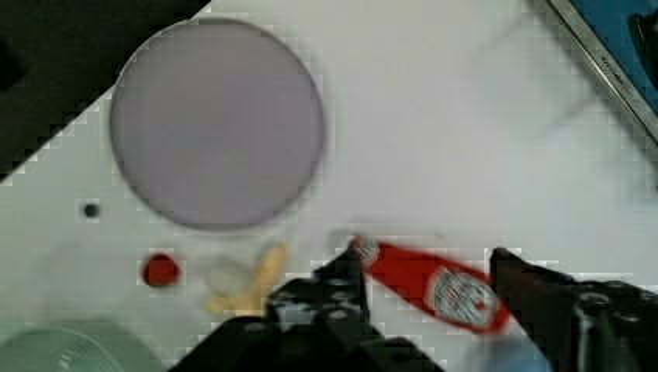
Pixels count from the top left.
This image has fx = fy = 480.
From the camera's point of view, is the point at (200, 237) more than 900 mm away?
No
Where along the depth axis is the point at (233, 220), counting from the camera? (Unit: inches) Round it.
22 in
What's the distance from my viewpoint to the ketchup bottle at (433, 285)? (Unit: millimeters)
566 mm
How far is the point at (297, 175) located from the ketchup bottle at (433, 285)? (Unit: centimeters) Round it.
21 cm
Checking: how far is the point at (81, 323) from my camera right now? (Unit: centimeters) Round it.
58 cm
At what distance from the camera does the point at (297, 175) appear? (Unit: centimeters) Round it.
56 cm
